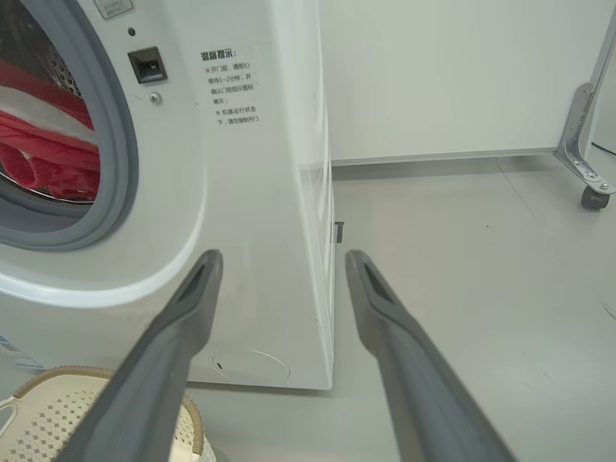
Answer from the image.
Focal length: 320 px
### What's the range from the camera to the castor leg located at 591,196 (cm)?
About 74.6 centimetres.

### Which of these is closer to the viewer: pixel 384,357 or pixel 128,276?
Pixel 384,357.

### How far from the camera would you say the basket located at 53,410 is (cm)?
About 37.6 centimetres.

